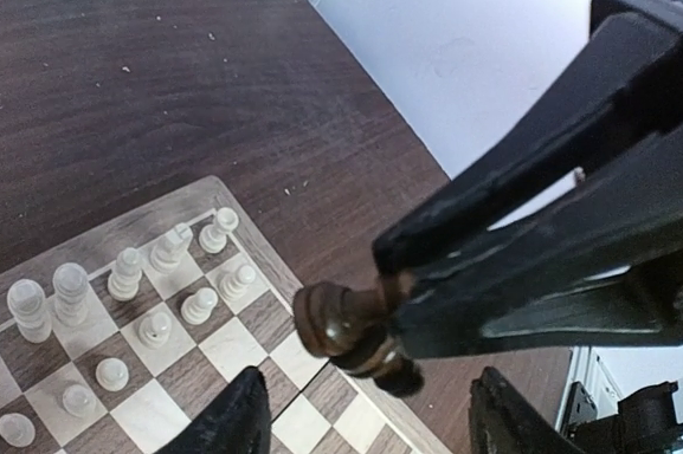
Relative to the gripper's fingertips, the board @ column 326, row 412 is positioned 2.6cm left, 12.4cm down and 7.1cm forward.
